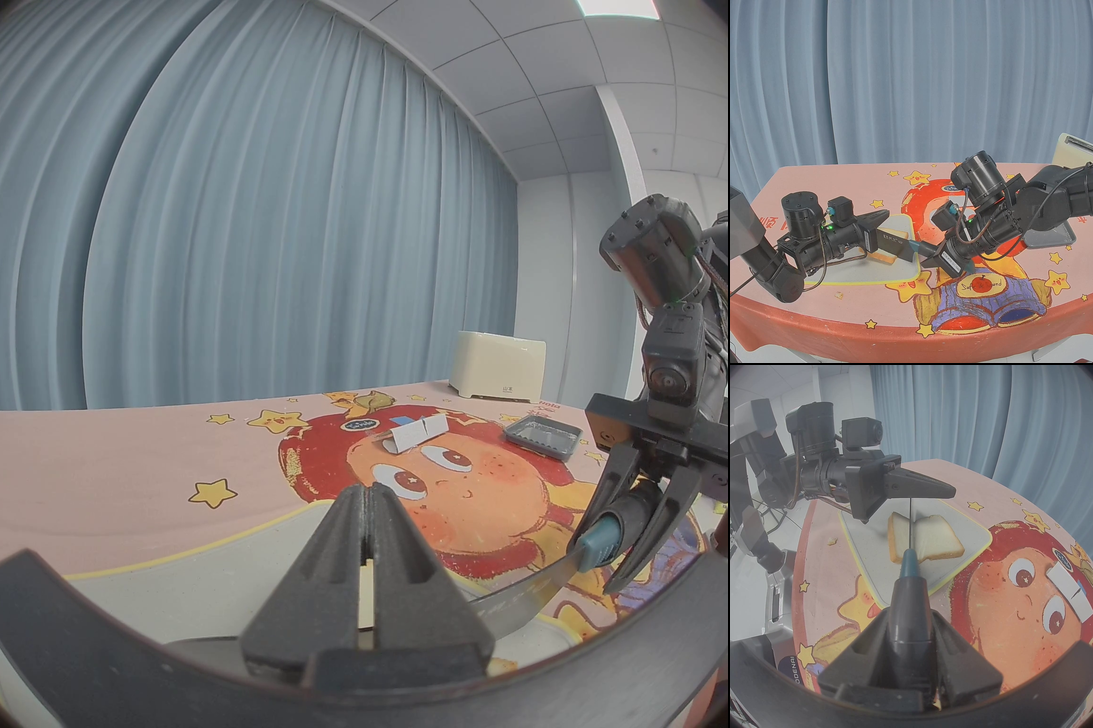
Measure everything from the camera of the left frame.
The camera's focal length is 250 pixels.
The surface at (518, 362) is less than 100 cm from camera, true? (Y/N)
Y
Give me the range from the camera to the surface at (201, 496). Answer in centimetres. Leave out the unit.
16.0
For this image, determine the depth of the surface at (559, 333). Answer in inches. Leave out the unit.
83.8
